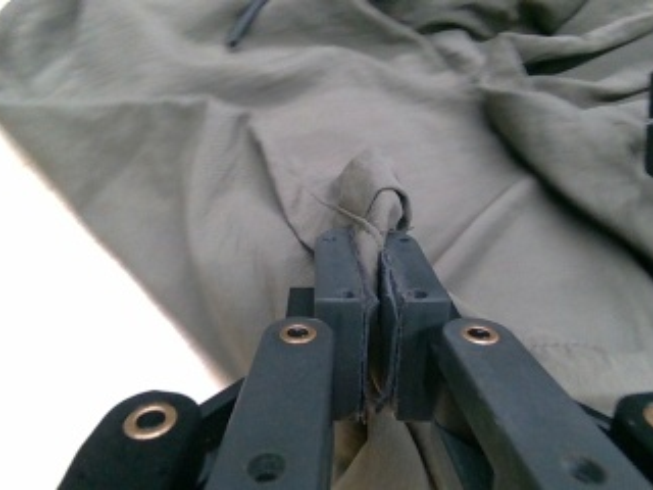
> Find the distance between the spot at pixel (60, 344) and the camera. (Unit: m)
approximately 0.156 m
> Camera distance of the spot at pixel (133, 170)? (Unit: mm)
approximately 192 mm
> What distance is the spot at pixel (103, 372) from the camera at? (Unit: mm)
approximately 152 mm
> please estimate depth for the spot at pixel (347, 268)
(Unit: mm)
approximately 95 mm
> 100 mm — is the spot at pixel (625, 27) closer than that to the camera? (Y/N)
N
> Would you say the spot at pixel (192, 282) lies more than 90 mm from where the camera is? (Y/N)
Y
